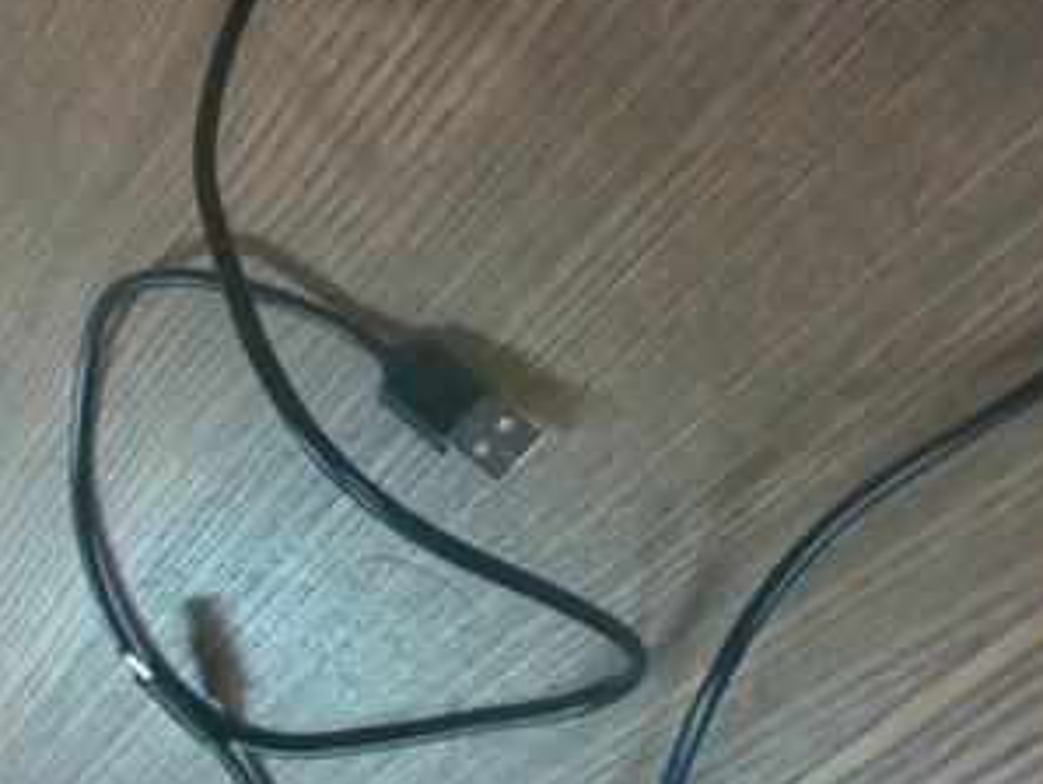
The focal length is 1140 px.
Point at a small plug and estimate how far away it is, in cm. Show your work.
Pixel: (435, 393)
Opposite edges: (397, 360), (517, 467)
Span in pixels = sqrt((517 - 397)**2 + (467 - 360)**2) = 161 px
Real span ~ 2.9 cm
Distance from the camera = focal length * real span / span in pixels = 1140 * 2.9 / 161 = 20.5 cm
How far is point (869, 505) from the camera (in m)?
0.175
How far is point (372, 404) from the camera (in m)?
0.214
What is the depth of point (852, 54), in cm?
16.6
